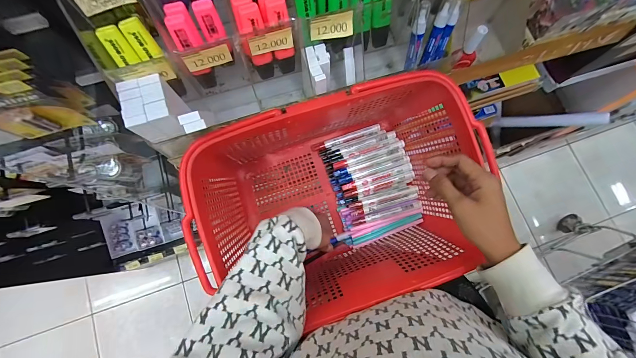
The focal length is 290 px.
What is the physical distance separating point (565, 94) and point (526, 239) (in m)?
0.739

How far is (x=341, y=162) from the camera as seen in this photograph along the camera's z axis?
0.567 meters

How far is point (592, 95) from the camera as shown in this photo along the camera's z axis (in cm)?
91.0

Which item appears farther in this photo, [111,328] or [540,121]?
[111,328]

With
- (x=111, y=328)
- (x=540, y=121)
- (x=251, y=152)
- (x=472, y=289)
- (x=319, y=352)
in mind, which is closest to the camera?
(x=319, y=352)

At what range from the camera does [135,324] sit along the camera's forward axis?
128.5 centimetres

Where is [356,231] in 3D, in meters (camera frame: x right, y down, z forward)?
(0.076, 0.104, 0.570)

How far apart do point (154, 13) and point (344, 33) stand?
0.703 feet

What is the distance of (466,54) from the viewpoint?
0.424 meters

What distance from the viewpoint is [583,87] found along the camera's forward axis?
2.989 feet

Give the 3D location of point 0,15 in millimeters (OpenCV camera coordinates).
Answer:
(-515, -265, 471)

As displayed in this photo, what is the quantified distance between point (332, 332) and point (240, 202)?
299 mm

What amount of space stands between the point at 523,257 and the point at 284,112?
33.2 centimetres

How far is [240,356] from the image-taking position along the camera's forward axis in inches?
11.16

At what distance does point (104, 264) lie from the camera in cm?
102.2

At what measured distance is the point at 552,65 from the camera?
650mm

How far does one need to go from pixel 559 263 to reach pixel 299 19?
159.8 centimetres

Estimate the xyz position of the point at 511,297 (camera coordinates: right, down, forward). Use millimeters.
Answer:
(217, 132, 325)

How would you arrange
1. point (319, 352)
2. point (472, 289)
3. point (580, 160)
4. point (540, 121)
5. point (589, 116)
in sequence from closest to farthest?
1. point (319, 352)
2. point (472, 289)
3. point (589, 116)
4. point (540, 121)
5. point (580, 160)

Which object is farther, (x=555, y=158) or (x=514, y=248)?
(x=555, y=158)

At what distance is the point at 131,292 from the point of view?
4.305ft

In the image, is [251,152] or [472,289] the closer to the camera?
[472,289]

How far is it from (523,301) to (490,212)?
3.93 inches
